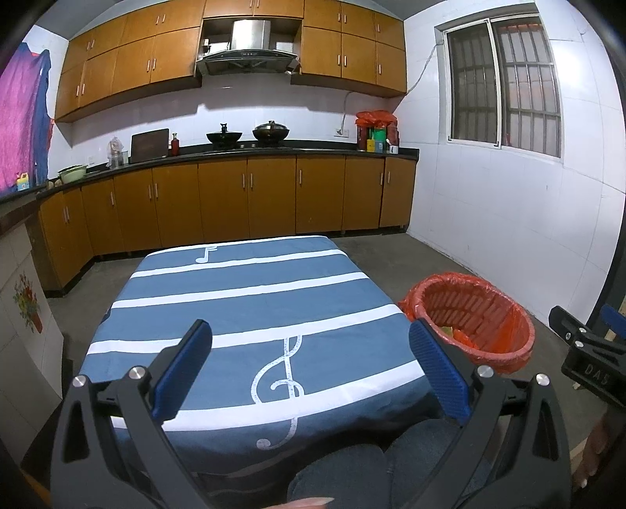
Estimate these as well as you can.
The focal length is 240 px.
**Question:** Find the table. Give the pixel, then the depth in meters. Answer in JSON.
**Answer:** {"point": [243, 298], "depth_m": 0.43}

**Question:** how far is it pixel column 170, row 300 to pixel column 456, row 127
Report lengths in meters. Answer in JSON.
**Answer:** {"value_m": 2.35}

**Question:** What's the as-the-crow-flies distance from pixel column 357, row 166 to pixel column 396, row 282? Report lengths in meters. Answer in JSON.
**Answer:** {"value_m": 1.04}

